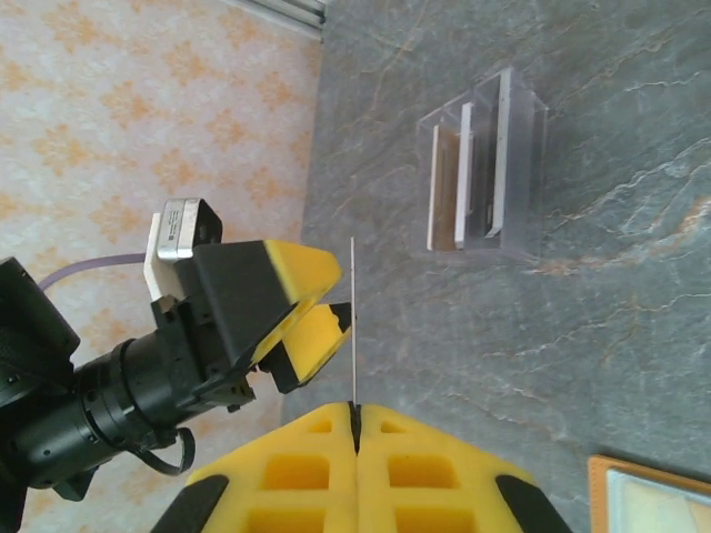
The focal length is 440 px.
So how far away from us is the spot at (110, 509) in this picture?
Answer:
56.4 cm
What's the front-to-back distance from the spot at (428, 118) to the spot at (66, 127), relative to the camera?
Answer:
11.8 cm
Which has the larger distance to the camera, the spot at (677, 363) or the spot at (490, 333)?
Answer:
The spot at (490, 333)
